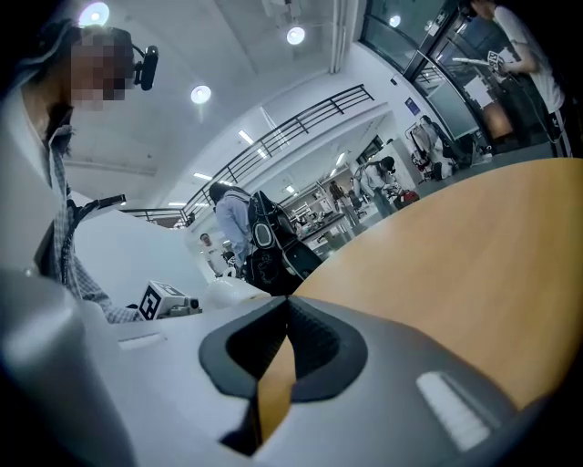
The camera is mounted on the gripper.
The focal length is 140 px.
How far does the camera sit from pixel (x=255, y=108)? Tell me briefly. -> Around 9.7 ft.
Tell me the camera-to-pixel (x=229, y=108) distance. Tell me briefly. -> 8.7 ft.
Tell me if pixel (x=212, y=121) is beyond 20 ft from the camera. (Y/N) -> N
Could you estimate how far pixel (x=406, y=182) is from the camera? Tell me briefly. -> It's 9.7 ft away.
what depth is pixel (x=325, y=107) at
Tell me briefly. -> 8.7 ft or so.
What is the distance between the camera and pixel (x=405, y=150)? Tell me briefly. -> The camera is 8.5 ft from pixel (x=405, y=150).
